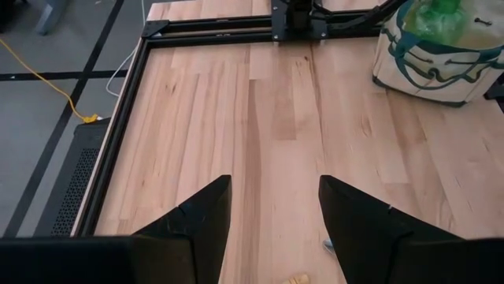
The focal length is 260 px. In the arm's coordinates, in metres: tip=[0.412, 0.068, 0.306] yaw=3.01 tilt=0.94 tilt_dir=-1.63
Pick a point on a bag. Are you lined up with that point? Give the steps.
Bag: pixel (446, 74)
Spot straight below the gripper: (284, 275)
Offset right in the image ≈ 0.275 m
Offset up in the image ≈ 0.264 m
Image right, in the arm's axes = (cos(yaw), sin(yaw)) = (cos(3.01), sin(3.01)) = (-0.991, 0.131)
Image up, in the arm's axes = (-sin(yaw), cos(yaw)) = (-0.131, -0.991)
Move = offset right · image right + offset up · image up = 0.275 · (-0.991, 0.131) + 0.264 · (-0.131, -0.991) = (-0.307, -0.226) m
New position = tip + move = (0.412, 0.068) + (-0.307, -0.226) = (0.105, -0.158) m
Length of the move = √((-0.307)² + (-0.226)²) = 0.381 m
Lined up (within 0.02 m)? 0.381 ≥ 0.02, so no
